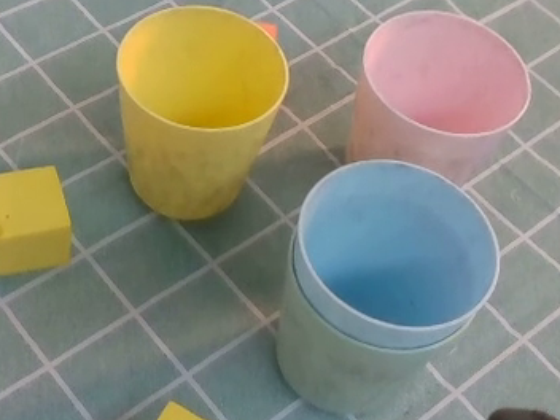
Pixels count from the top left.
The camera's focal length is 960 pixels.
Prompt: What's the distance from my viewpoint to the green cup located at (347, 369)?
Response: 39.0 cm

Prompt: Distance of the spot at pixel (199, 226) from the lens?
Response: 48.5 cm

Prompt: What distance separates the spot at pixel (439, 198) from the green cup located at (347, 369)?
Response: 7.8 cm

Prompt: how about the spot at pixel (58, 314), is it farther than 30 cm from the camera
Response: yes

